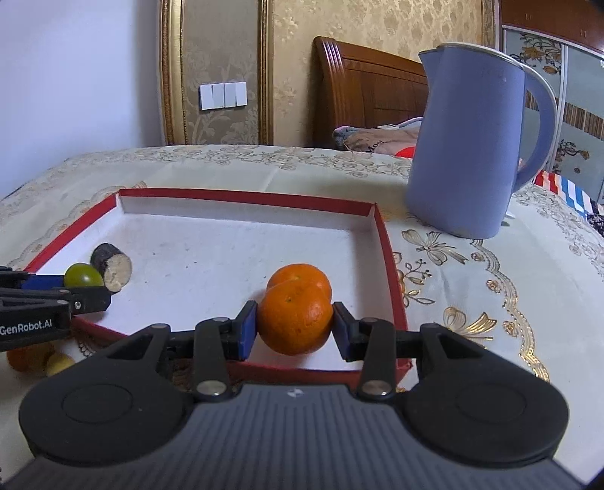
am i right that point (114, 93) is further from camera than point (133, 246)
(yes/no) -> Yes
Out of point (258, 409) and point (407, 172), which one is the farther away? -> Point (407, 172) is more distant.
What's the camera's distance to point (304, 333)? -> Close to 11.8 cm.
At what distance from the camera does point (314, 222) appear? -> That's 29.5 cm.
Please tell me the depth of point (112, 237) as seen from the camera. -> 27.7 cm or so.
If I drew a straight line from point (258, 409) to point (112, 237), how long would it be? -> ~30.6 cm
